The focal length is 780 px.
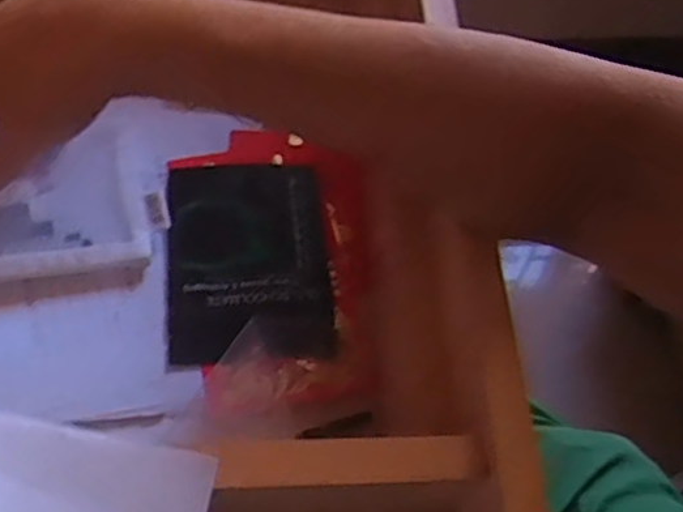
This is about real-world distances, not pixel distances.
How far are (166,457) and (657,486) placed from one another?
0.393 m

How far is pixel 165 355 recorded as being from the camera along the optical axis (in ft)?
1.343

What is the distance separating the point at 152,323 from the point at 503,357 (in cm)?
20.1

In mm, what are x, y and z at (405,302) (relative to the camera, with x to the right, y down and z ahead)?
(32, 24, 392)

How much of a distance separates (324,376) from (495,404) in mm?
141

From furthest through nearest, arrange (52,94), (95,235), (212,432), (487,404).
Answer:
(95,235)
(212,432)
(52,94)
(487,404)

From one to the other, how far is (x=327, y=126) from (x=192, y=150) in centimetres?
17.8

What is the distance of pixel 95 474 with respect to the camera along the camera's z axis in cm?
25.4

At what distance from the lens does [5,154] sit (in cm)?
34.0

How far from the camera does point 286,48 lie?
305 millimetres

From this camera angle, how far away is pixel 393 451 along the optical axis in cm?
28.7

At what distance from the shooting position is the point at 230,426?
39.6 centimetres

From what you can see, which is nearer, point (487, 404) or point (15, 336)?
point (487, 404)

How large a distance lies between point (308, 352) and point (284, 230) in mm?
75

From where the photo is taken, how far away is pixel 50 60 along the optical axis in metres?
0.324

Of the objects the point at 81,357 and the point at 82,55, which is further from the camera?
the point at 81,357

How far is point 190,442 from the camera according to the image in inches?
15.25

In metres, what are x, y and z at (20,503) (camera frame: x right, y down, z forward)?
(-0.098, 0.075, 0.238)

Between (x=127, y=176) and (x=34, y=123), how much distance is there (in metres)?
0.132

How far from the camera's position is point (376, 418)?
0.407 metres

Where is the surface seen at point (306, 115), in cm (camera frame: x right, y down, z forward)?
(-1.4, -5.7, 31.7)

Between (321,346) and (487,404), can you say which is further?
(321,346)

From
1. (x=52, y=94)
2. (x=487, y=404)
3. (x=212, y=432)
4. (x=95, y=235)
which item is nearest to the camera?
(x=487, y=404)
